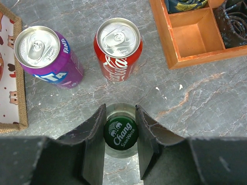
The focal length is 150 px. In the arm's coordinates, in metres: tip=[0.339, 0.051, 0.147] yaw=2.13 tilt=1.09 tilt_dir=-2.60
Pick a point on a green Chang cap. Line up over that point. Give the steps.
Green Chang cap: at (120, 133)
Going straight down, the gripper lands at: (121, 109)
Offset right in the picture ≈ -0.002 m
Offset up in the picture ≈ -0.021 m
Picture right, in the arm's axes = (cos(yaw), sin(yaw)) = (cos(2.13), sin(2.13)) = (-0.531, 0.848)
Picture up, in the arm's axes = (-sin(yaw), cos(yaw)) = (-0.848, -0.531)
Move = offset right × picture right + offset up × picture up = -0.002 × (-0.531, 0.848) + (-0.021) × (-0.848, -0.531) = (0.019, 0.009) m
Goal = tip + move = (0.339, 0.051) + (0.019, 0.009) = (0.358, 0.060) m
Distance to move = √(0.019² + 0.009²) = 0.021 m
Lined up before moving (within 0.02 m)? 0.021 ≥ 0.02, so no
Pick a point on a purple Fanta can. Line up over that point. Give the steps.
Purple Fanta can: at (45, 57)
Going straight down, the gripper lands at: (121, 109)
Offset right in the picture ≈ -0.089 m
Offset up in the picture ≈ 0.063 m
Picture right, in the arm's axes = (cos(yaw), sin(yaw)) = (cos(2.13), sin(2.13)) = (-0.531, 0.848)
Picture up, in the arm's axes = (-sin(yaw), cos(yaw)) = (-0.848, -0.531)
Move = offset right × picture right + offset up × picture up = -0.089 × (-0.531, 0.848) + 0.063 × (-0.848, -0.531) = (-0.006, -0.109) m
Goal = tip + move = (0.339, 0.051) + (-0.006, -0.109) = (0.333, -0.058) m
Distance to move = √((-0.006)² + (-0.109)²) = 0.109 m
Lined up before moving (within 0.02 m)? 0.109 ≥ 0.02, so no
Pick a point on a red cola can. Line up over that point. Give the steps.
Red cola can: at (118, 48)
Going straight down, the gripper lands at: (121, 109)
Offset right in the picture ≈ -0.004 m
Offset up in the picture ≈ 0.077 m
Picture right, in the arm's axes = (cos(yaw), sin(yaw)) = (cos(2.13), sin(2.13)) = (-0.531, 0.848)
Picture up, in the arm's axes = (-sin(yaw), cos(yaw)) = (-0.848, -0.531)
Move = offset right × picture right + offset up × picture up = -0.004 × (-0.531, 0.848) + 0.077 × (-0.848, -0.531) = (-0.063, -0.044) m
Goal = tip + move = (0.339, 0.051) + (-0.063, -0.044) = (0.276, 0.007) m
Distance to move = √((-0.063)² + (-0.044)²) = 0.077 m
Lined up before moving (within 0.02 m)? 0.077 ≥ 0.02, so no
